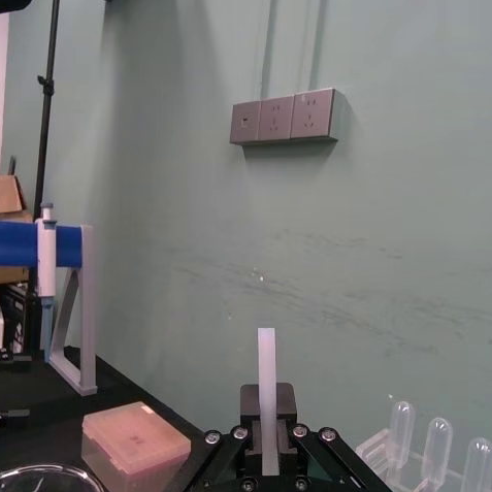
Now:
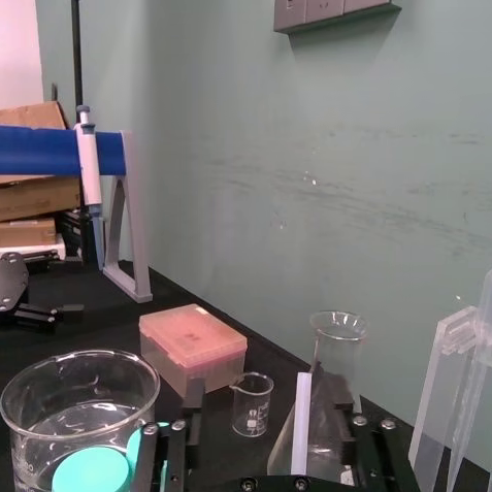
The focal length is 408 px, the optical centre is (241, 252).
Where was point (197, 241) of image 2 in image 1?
[145, 326]
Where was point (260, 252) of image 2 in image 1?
[208, 341]
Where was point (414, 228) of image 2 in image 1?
[350, 328]
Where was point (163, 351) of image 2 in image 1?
[105, 454]
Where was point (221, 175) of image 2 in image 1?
[173, 263]
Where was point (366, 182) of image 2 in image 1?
[308, 282]
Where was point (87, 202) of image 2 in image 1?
[39, 293]
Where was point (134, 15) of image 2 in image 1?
[102, 109]
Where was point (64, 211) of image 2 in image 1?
[8, 285]
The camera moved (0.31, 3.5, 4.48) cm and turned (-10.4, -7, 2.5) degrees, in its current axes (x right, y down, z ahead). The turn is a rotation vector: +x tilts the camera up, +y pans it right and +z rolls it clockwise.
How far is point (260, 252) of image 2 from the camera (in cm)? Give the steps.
Same point in image 1: (208, 341)
Lens distortion: small
Without the rotation = (208, 341) rotated by (10.4, 7, -2.5) degrees = (260, 266)
Disparity in y = 266 - 252 = 14 px
Pixels from centre = 266 - 252 = 14 px
Depth = (focal length × move down - pixels from centre × move ahead) / disparity = (408 × 3.5 - 14 × 4.48) / 14 = (1428 - 62.72) / 14 = 1365.28 / 14 = 97.5 cm
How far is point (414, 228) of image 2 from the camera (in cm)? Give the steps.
Same point in image 1: (350, 328)
Lens distortion: small
Without the rotation = (350, 328) rotated by (10.4, 7, -2.5) degrees = (405, 249)
Disparity in y = 249 - 228 = 21 px
Pixels from centre = 249 - 252 = -3 px
Depth = (focal length × move down - pixels from centre × move ahead) / disparity = (408 × 3.5 - (-3) × 4.48) / 21 = (1428 - (-13.44)) / 21 = 1441.44 / 21 = 68.6 cm
